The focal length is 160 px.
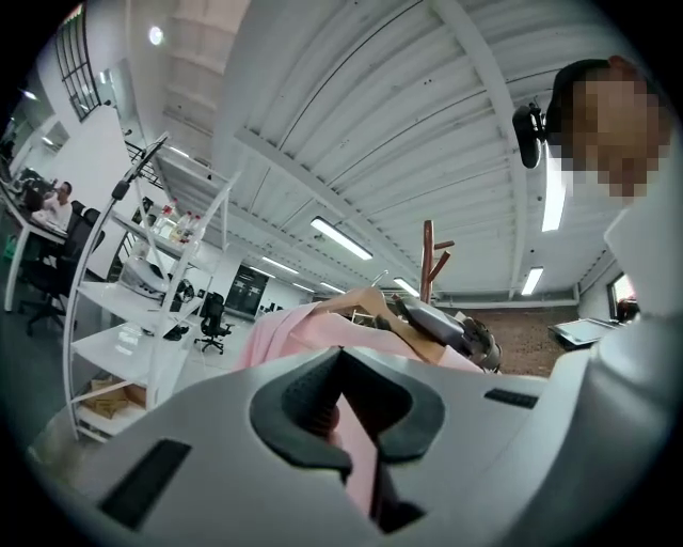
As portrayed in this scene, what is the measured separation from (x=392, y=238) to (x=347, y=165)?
1.515 metres

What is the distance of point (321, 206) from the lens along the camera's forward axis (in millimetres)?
2346

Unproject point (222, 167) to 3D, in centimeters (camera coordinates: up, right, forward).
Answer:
(150.5, -170.3, 175.9)

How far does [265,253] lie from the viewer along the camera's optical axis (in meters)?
4.600

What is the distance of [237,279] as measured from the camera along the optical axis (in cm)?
448.3

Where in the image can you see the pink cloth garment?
(291, 338)

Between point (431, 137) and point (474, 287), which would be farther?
point (474, 287)

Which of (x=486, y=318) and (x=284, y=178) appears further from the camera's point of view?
(x=486, y=318)

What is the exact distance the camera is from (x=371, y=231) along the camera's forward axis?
247.6 centimetres

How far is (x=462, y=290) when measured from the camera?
3818 millimetres

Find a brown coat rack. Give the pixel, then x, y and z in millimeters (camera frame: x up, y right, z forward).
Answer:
(429,261), at (32, 254, 432)

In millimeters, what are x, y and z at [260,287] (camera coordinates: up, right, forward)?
(-511, -2623, 4925)

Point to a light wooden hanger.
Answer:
[363, 299]

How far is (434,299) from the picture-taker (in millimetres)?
4228

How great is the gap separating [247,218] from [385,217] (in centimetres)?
270.7

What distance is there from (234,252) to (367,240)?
4.136 meters

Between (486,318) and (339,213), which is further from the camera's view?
(486,318)

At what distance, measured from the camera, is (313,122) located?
3.828 ft

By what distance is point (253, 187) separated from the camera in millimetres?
2211

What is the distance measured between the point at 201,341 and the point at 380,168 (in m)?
4.273
